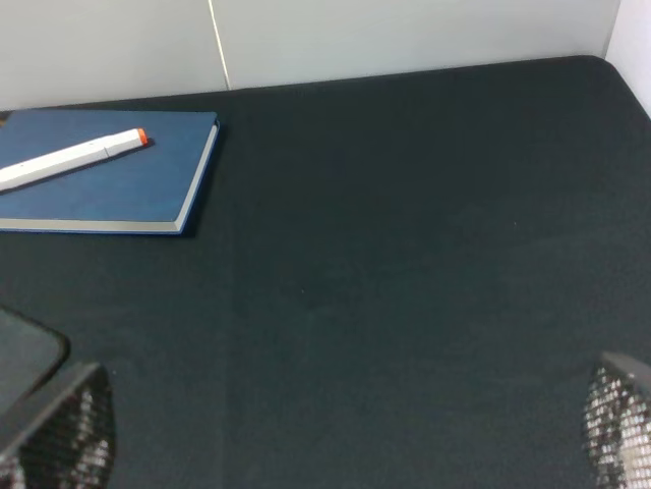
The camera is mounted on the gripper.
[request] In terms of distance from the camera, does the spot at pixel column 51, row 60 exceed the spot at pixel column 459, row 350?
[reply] yep
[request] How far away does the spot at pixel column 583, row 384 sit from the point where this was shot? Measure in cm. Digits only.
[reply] 38.9
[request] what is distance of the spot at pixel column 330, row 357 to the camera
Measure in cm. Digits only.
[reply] 41.5
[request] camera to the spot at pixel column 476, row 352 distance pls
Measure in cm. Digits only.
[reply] 40.9
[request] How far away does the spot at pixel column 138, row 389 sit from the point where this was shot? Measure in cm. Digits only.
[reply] 41.2
